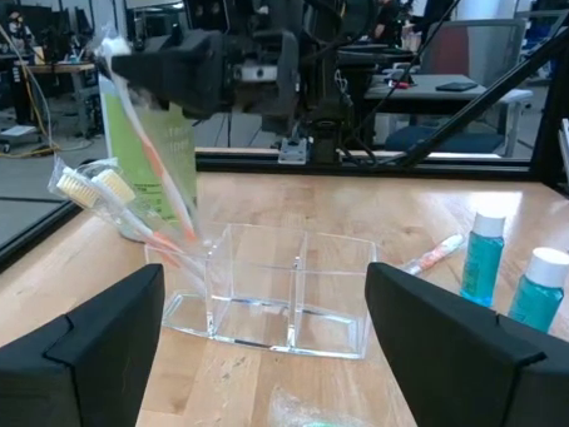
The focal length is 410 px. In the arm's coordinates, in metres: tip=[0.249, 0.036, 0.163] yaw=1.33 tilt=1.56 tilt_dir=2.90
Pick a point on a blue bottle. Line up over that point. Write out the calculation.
Blue bottle: at (540, 293)
Spot straight below the gripper: below the picture
Error right in the picture ~ 0.202 m
Error up in the picture ~ 0.141 m
Picture right, in the arm's axes = (cos(yaw), sin(yaw)) = (cos(1.33), sin(1.33)) = (0.238, 0.971)
Picture up, in the arm's axes = (-sin(yaw), cos(yaw)) = (-0.971, 0.238)
Move = error right * picture right + error up * picture up = 0.202 * (0.238, 0.971) + 0.141 * (-0.971, 0.238) = (-0.089, 0.230) m
Goal = tip + move = (0.249, 0.036) + (-0.089, 0.230) = (0.160, 0.266) m
Length of the move = sqrt((-0.089)**2 + 0.230**2) = 0.247 m
Lined up before the move (within 0.02 m)? 0.247 >= 0.02, so no
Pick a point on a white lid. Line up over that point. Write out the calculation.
White lid: at (552, 262)
Spot straight below the gripper: below the picture
Error right in the picture ~ 0.203 m
Error up in the picture ~ 0.139 m
Picture right, in the arm's axes = (cos(yaw), sin(yaw)) = (cos(1.33), sin(1.33)) = (0.238, 0.971)
Picture up, in the arm's axes = (-sin(yaw), cos(yaw)) = (-0.971, 0.238)
Move = error right * picture right + error up * picture up = 0.203 * (0.238, 0.971) + 0.139 * (-0.971, 0.238) = (-0.087, 0.230) m
Goal = tip + move = (0.249, 0.036) + (-0.087, 0.230) = (0.162, 0.266) m
Length of the move = sqrt((-0.087)**2 + 0.230**2) = 0.246 m
Lined up before the move (within 0.02 m)? 0.246 >= 0.02, so no
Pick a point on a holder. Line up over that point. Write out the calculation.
Holder: at (281, 303)
Spot straight below the gripper: below the picture
Error right in the picture ~ 0.038 m
Error up in the picture ~ 0.243 m
Picture right, in the arm's axes = (cos(yaw), sin(yaw)) = (cos(1.33), sin(1.33)) = (0.238, 0.971)
Picture up, in the arm's axes = (-sin(yaw), cos(yaw)) = (-0.971, 0.238)
Move = error right * picture right + error up * picture up = 0.038 * (0.238, 0.971) + 0.243 * (-0.971, 0.238) = (-0.227, 0.095) m
Goal = tip + move = (0.249, 0.036) + (-0.227, 0.095) = (0.022, 0.131) m
Length of the move = sqrt((-0.227)**2 + 0.095**2) = 0.246 m
Lined up before the move (within 0.02 m)? 0.246 >= 0.02, so no
